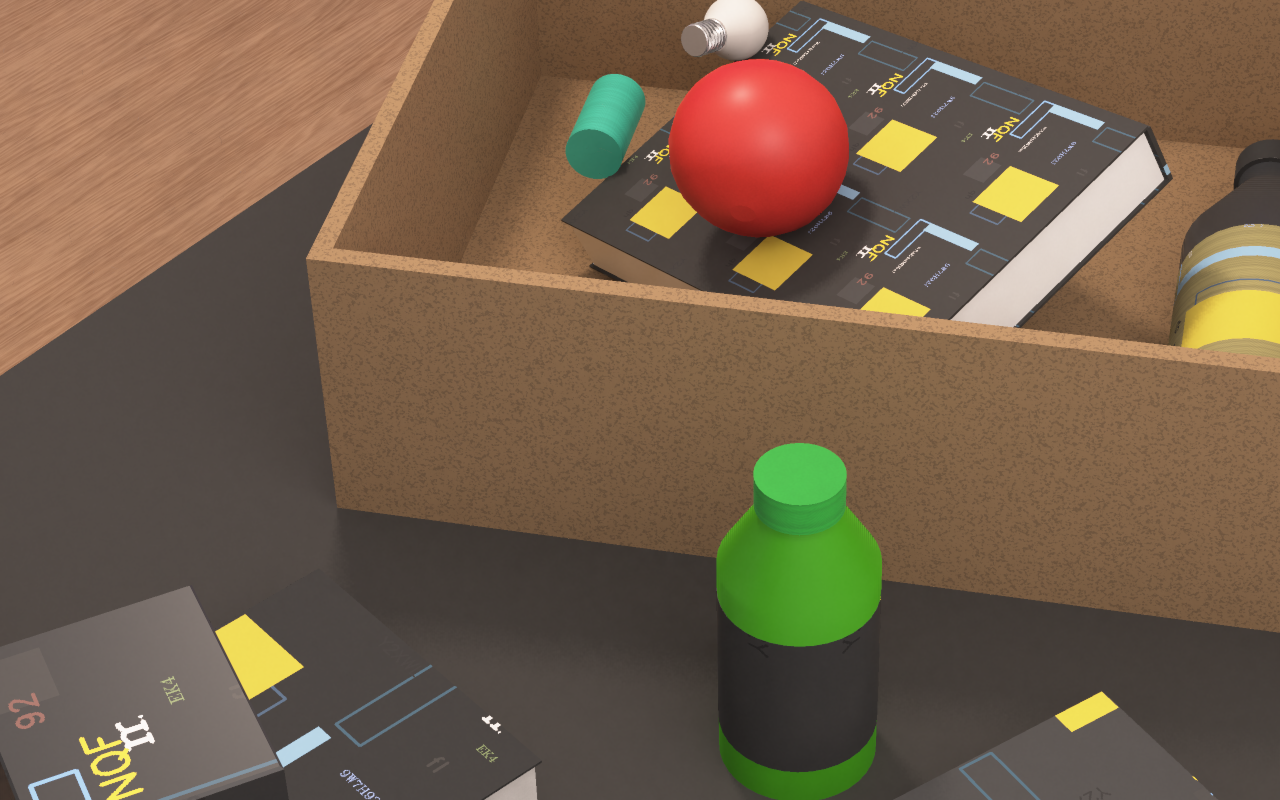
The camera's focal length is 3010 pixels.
[request] What's the depth to the cylinder located at (605,126)?
(A) 1.927 m (B) 1.233 m
[reply] B
[request] Which one is more distant from the lens: the bottle located at (798,632) or the bulb located at (728,30)?
(A) the bottle (B) the bulb
[reply] B
[request] What's the 3D distance the book located at (915,193) to the bulb located at (728,30)?
(A) 0.135 m (B) 0.241 m
[reply] A
[request] How far into the scene is the book located at (915,193), counting from the camera?
(A) 1.145 m (B) 2.149 m
[reply] A
[request] Find out if the surface at (276,597) is farther than 0.6 m from the camera
(A) No (B) Yes
[reply] B
[request] How far back from the lens is the surface at (1057,776)?
(A) 1.923 m (B) 0.991 m
[reply] B
